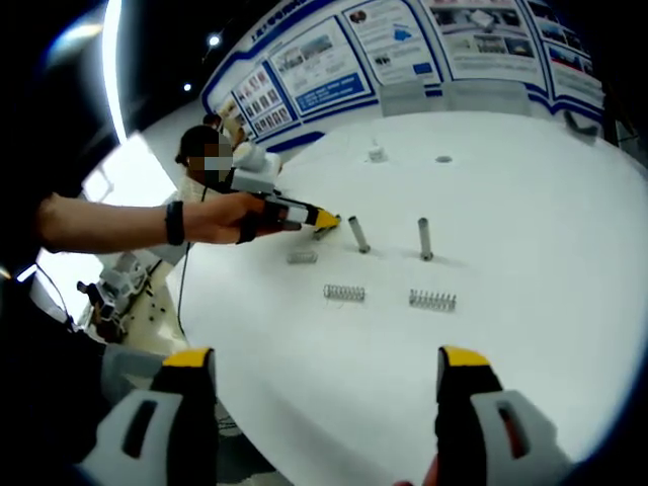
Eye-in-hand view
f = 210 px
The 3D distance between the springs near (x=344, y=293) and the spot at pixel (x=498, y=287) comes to 18.4 centimetres.
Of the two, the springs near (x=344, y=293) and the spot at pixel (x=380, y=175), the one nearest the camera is the springs near (x=344, y=293).
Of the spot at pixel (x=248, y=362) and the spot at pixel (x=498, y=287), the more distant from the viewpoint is the spot at pixel (x=248, y=362).
